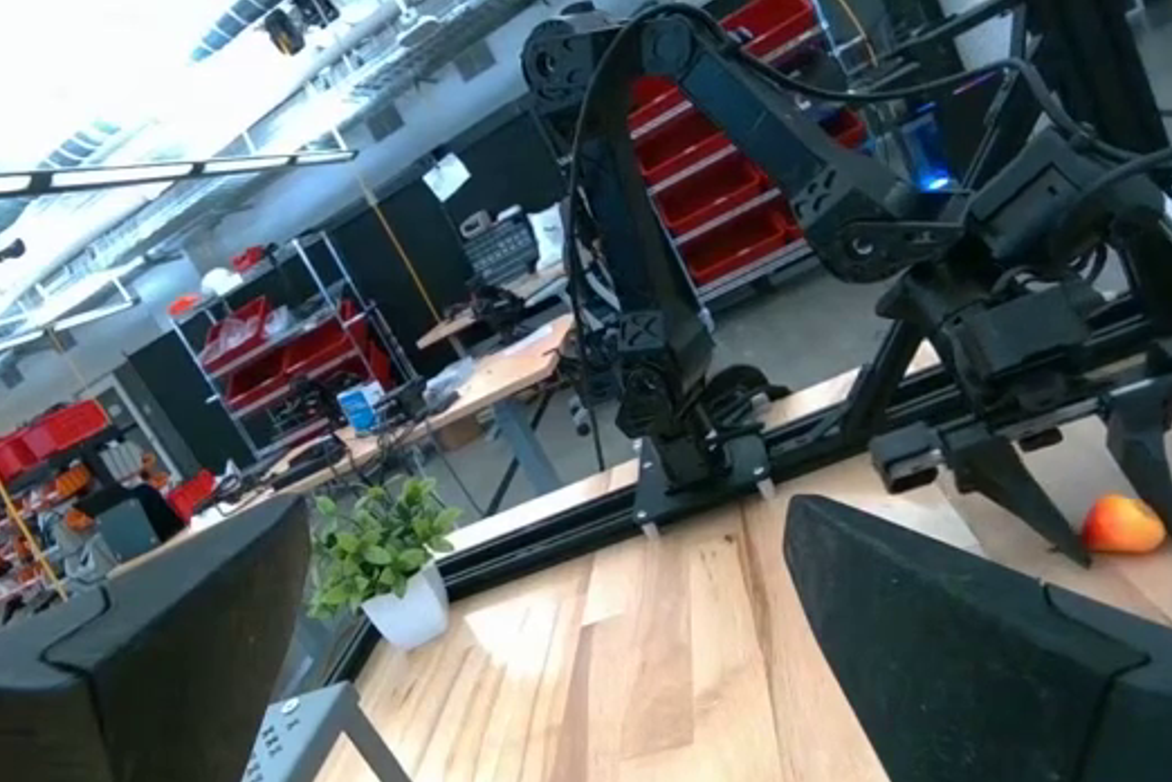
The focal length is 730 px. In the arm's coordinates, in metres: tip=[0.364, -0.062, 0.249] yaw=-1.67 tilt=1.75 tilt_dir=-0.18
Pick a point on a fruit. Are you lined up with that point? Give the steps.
Fruit: at (1121, 522)
Spot straight below the gripper: below the picture
Offset right in the picture ≈ 0.251 m
Offset up in the picture ≈ 0.255 m
Picture right, in the arm's axes = (cos(yaw), sin(yaw)) = (cos(-1.67), sin(-1.67)) = (-0.099, -0.995)
Picture up, in the arm's axes = (-sin(yaw), cos(yaw)) = (0.995, -0.099)
Move = offset right × picture right + offset up × picture up = 0.251 × (-0.099, -0.995) + 0.255 × (0.995, -0.099) = (0.229, -0.275) m
New position = tip + move = (0.364, -0.062) + (0.229, -0.275) = (0.593, -0.337) m
Length of the move = √(0.229² + (-0.275)²) = 0.358 m
Lined up (within 0.02 m)? 0.358 ≥ 0.02, so no
